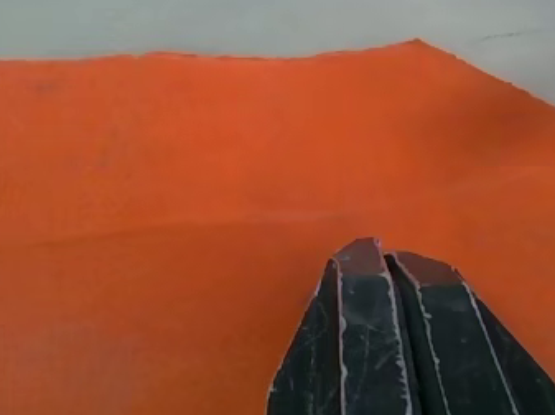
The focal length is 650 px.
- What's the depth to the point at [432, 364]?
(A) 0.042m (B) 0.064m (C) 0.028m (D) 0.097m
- B
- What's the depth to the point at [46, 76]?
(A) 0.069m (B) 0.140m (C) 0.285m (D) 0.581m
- B
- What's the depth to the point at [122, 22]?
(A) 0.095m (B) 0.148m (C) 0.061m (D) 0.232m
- B
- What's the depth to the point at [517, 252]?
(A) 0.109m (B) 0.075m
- A
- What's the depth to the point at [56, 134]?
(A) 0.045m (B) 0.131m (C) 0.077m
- B
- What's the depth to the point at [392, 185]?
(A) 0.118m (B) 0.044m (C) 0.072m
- A
